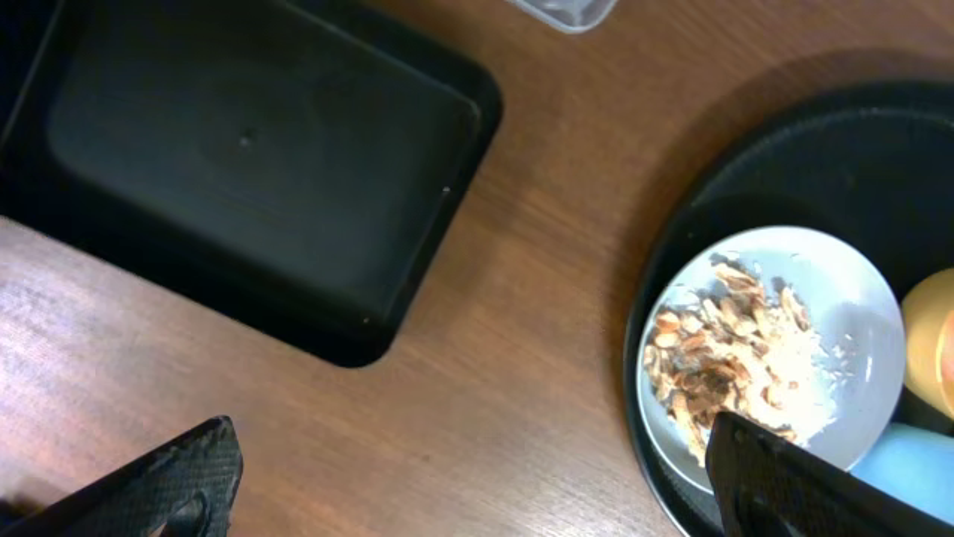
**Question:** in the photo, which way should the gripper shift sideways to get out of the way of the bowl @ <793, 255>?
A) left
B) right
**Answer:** A

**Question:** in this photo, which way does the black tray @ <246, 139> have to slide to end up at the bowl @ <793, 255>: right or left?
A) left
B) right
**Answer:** B

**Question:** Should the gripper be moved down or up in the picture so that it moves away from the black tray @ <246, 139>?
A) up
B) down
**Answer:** B

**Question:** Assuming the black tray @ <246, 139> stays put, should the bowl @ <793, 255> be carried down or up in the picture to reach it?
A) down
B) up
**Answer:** B

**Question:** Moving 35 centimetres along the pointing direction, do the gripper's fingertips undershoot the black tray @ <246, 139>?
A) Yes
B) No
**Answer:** B

